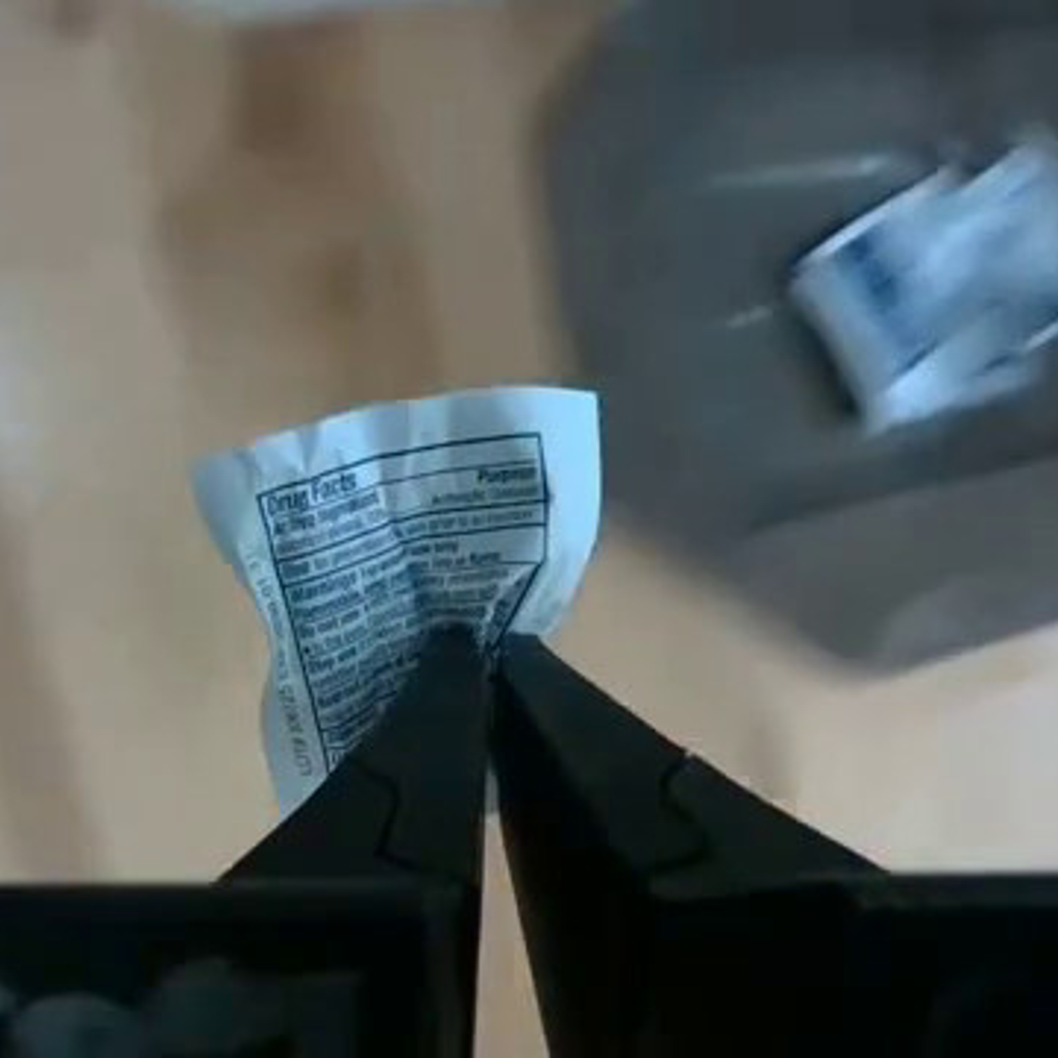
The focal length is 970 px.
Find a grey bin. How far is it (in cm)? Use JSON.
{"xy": [756, 116], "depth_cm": 23.9}
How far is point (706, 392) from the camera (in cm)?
24.5
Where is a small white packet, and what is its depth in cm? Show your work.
Position in the image: (404, 515)
Endpoints: (265, 626), (594, 538)
Apparent size = √((594 − 265)² + (626 − 538)²) = 341 px
Actual size ≈ 4.3 cm
Depth = focal length × actual size / apparent size = 970 × 4.3 / 341 = 12.2 cm
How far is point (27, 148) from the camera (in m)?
0.201
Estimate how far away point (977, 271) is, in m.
0.250
